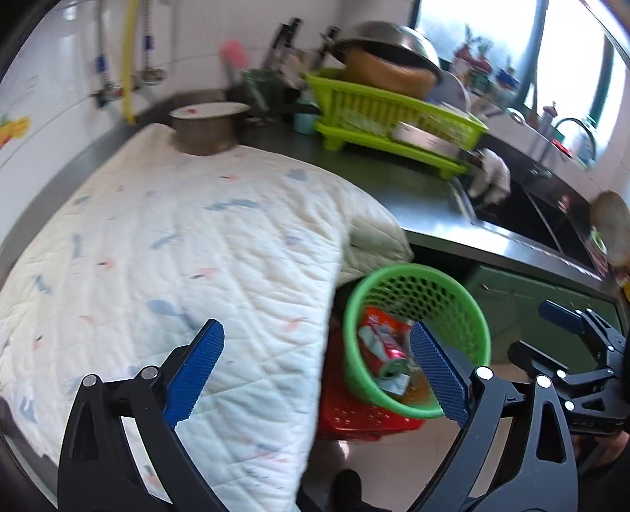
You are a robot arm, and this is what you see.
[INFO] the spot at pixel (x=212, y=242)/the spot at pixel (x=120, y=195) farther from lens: spot at pixel (x=120, y=195)
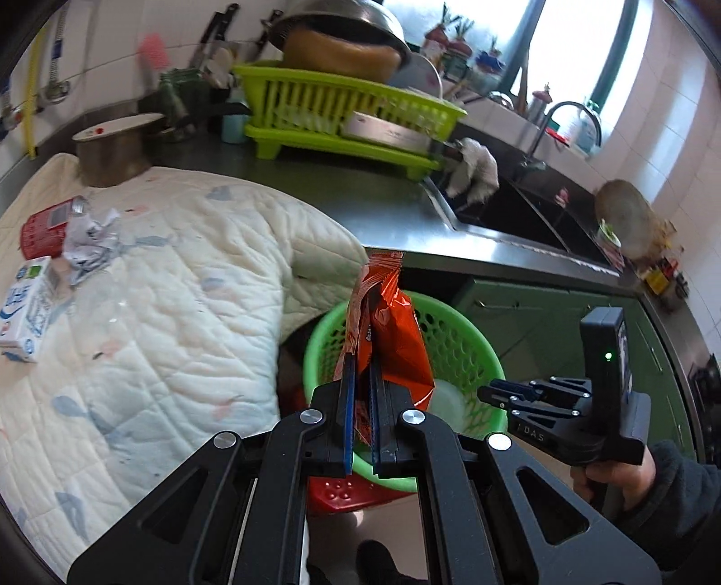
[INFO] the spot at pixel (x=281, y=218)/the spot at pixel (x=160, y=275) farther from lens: spot at pixel (x=281, y=218)
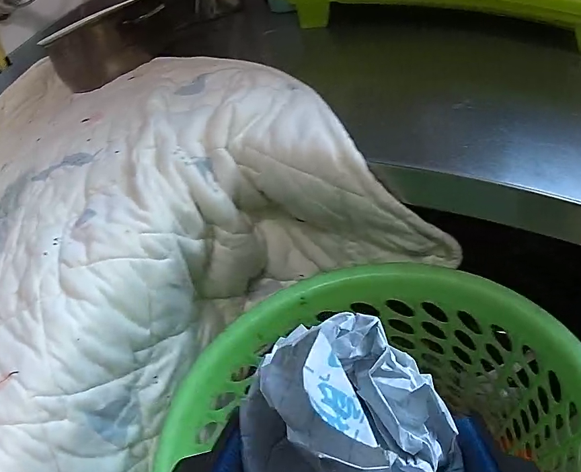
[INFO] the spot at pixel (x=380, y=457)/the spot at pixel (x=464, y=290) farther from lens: spot at pixel (x=464, y=290)
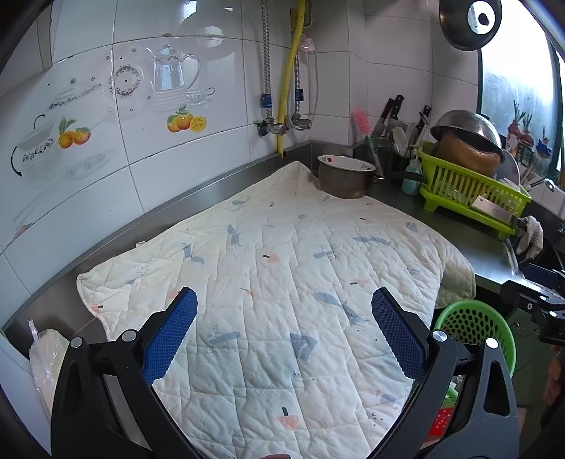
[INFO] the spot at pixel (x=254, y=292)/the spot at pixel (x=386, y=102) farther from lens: spot at pixel (x=386, y=102)
